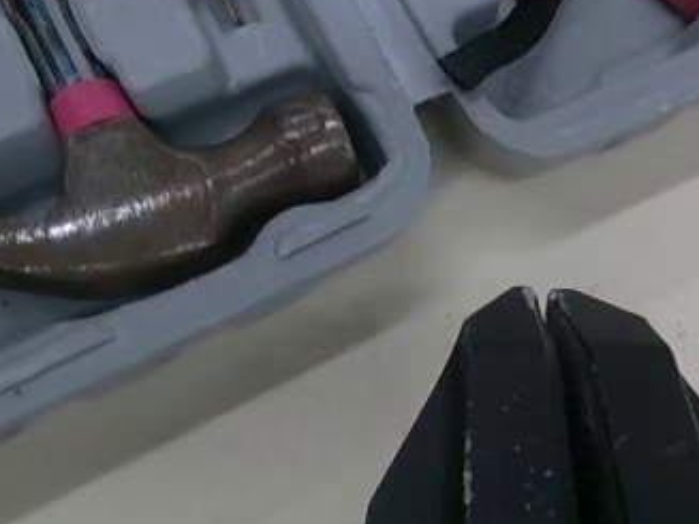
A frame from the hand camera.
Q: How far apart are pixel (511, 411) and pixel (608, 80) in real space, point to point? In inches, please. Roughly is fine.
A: 4
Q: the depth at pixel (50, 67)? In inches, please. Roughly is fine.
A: 6
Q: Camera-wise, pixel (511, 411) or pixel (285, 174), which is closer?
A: pixel (511, 411)
